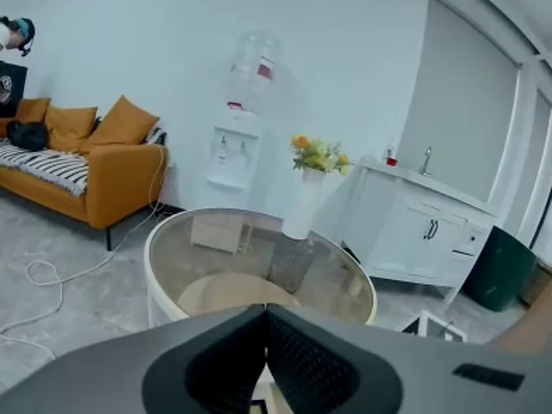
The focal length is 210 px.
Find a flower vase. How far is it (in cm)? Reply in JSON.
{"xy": [302, 217], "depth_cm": 66.7}
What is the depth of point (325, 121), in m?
1.346
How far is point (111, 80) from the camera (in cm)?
126.8
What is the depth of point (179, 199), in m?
1.506
